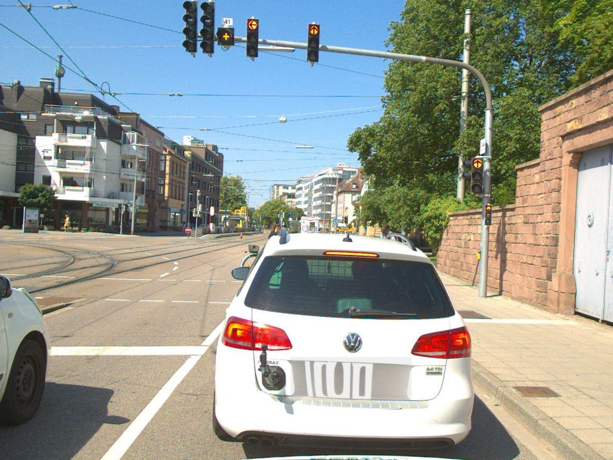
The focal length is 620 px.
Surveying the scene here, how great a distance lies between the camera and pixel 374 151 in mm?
28299

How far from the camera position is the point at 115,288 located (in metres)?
14.3

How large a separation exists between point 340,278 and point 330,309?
7.3 inches

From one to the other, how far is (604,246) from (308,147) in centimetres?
4833

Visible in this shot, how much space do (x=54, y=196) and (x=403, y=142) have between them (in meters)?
53.4

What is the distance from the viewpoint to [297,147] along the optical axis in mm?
58005

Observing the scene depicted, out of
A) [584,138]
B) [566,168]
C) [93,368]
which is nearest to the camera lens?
[93,368]

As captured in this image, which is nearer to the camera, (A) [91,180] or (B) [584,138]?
(B) [584,138]

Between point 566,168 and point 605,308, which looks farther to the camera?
point 566,168

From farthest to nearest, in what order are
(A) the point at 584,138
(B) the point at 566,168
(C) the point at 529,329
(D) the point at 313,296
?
1. (B) the point at 566,168
2. (A) the point at 584,138
3. (C) the point at 529,329
4. (D) the point at 313,296

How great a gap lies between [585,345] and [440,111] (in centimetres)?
1822

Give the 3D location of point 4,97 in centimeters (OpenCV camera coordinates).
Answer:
(-3417, -1424, 7117)

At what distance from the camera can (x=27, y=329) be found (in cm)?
458

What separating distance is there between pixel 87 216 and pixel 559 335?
68347 mm

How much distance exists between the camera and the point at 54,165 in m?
68.9

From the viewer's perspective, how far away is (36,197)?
214 feet

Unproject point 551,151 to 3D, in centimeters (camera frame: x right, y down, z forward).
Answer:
(486, -149, 1213)

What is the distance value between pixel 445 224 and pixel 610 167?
11273 mm

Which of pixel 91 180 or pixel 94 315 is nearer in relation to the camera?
pixel 94 315

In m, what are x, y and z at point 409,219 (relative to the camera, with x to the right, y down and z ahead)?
(6.40, -0.61, 38.25)

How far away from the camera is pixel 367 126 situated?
2565 cm

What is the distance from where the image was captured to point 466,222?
62.2ft

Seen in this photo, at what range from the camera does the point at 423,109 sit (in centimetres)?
2463
